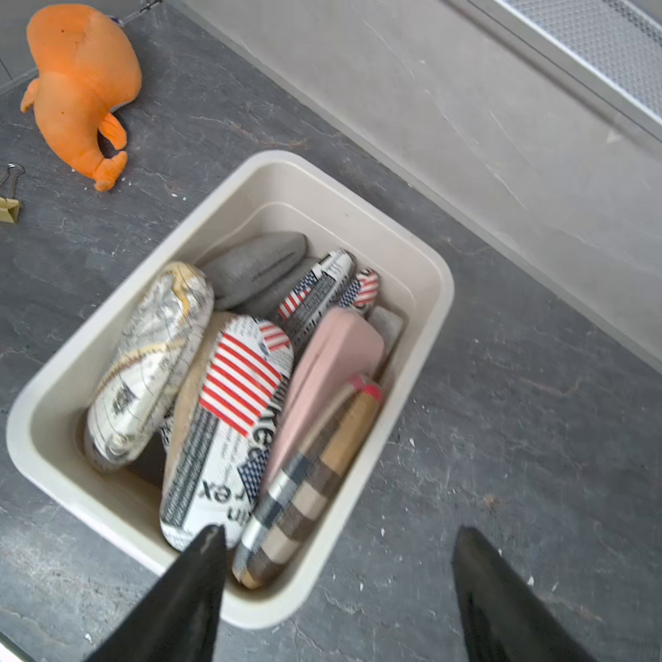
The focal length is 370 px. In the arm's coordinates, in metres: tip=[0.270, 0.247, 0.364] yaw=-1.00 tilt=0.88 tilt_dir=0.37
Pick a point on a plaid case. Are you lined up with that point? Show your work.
Plaid case: pixel (307, 482)
Going straight down, the gripper lands at: (288, 514)
Error right in the image ≈ 0.012 m
Error up in the image ≈ 0.019 m
Image right, in the arm's axes = (cos(yaw), sin(yaw)) = (cos(-1.00), sin(-1.00)) = (0.540, -0.841)
Image up, in the arm's axes = (-sin(yaw), cos(yaw)) = (0.841, 0.540)
Move = error right * image right + error up * image up = 0.012 * (0.540, -0.841) + 0.019 * (0.841, 0.540) = (0.022, 0.000) m
Goal = tip + move = (0.270, 0.247) + (0.022, 0.000) = (0.292, 0.247) m
Length of the move = sqrt(0.022^2 + 0.000^2) = 0.022 m
Lined up (within 0.02 m)? 0.022 >= 0.02, so no
